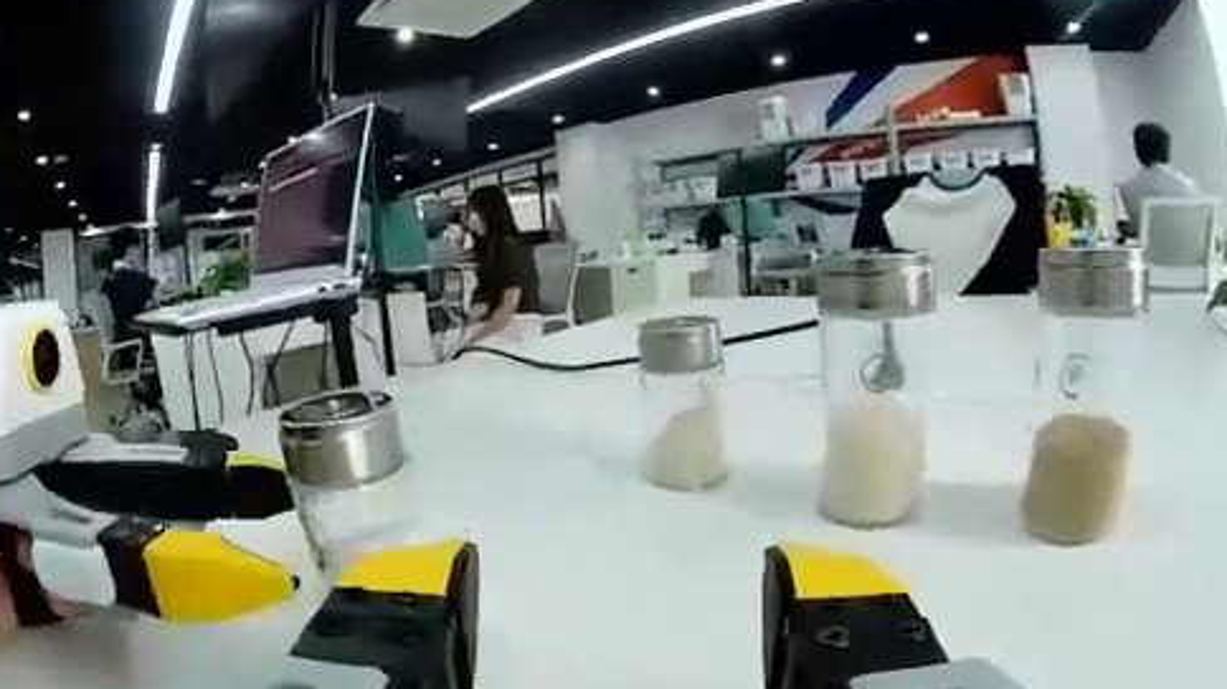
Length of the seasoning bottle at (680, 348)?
0.094 m

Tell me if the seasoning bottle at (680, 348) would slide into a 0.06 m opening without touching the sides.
yes

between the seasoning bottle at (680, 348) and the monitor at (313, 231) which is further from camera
the monitor

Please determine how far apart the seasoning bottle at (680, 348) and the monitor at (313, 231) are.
0.631 m

